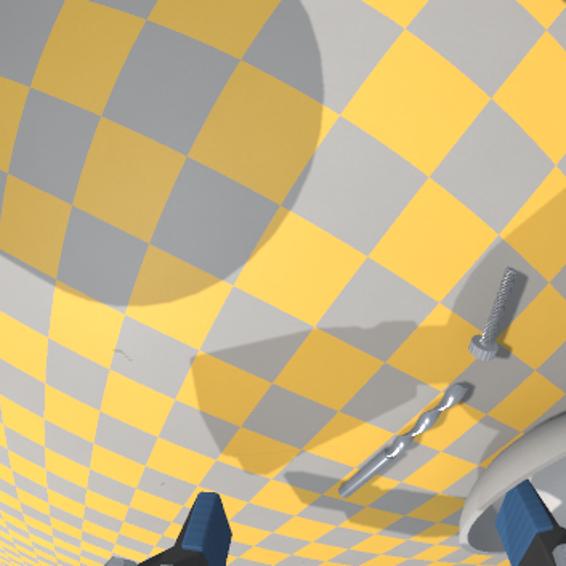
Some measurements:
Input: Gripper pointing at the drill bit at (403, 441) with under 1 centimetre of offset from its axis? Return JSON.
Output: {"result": false}
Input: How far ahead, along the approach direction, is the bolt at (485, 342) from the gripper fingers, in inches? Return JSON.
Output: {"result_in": 0.2}
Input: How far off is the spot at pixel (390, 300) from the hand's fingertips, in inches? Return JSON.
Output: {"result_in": 2.5}
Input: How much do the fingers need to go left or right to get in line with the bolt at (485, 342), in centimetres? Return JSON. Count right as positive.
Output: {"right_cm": 2.6}
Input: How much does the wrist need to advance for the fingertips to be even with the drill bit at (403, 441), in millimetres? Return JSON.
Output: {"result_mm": 14}
